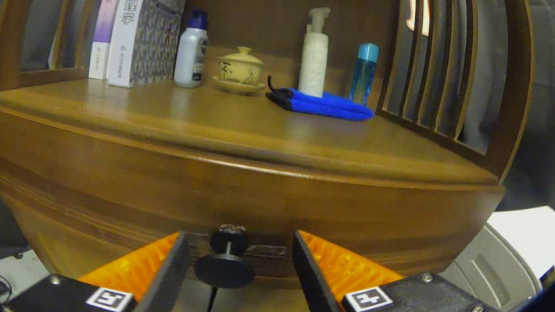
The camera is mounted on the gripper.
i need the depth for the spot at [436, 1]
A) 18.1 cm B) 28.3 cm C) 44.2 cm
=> B
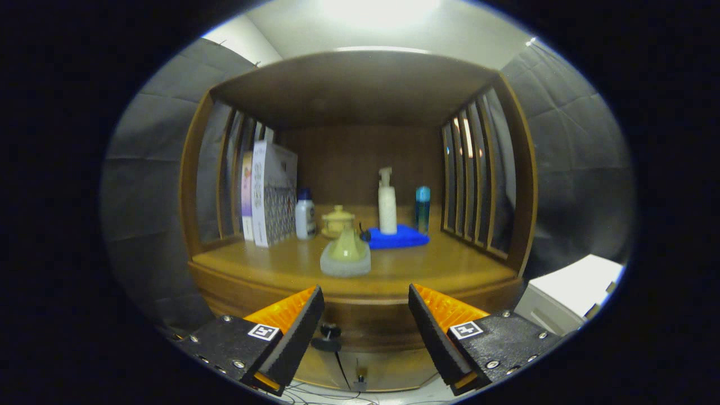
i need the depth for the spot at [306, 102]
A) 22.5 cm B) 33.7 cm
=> B
